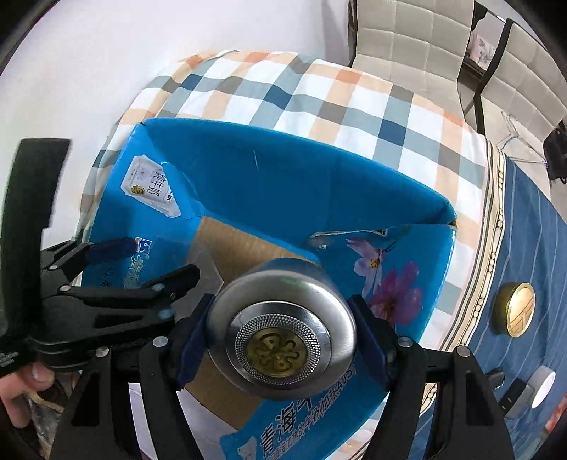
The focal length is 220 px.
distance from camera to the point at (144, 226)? 17.7 cm.
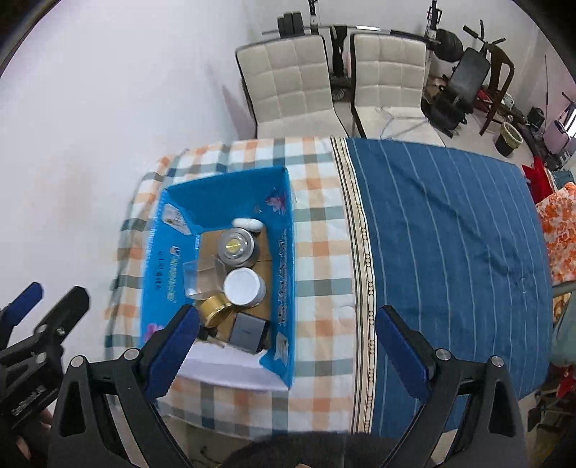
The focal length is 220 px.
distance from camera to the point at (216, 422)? 31.2 cm.
